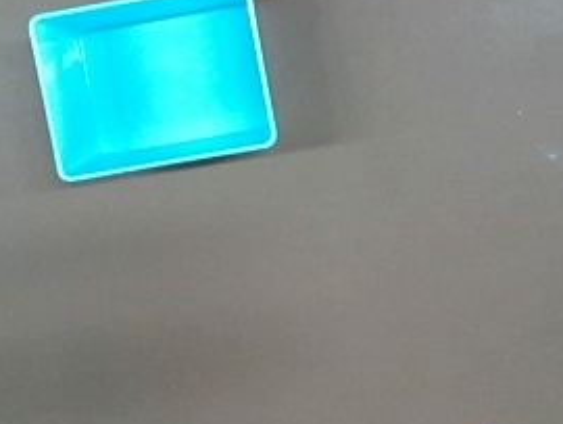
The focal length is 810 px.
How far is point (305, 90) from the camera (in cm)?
58.1
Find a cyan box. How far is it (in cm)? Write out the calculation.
Location: (151, 80)
Edge pixels: (41, 102), (263, 61)
Apparent span = sqrt((263 - 41)^2 + (102 - 61)^2) = 226 px
Physical span: about 15.5 cm
Depth = focal length * physical span / apparent span = 810 * 15.5 / 226 = 55.6 cm
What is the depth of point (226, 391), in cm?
60.1
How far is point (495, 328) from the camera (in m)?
0.589
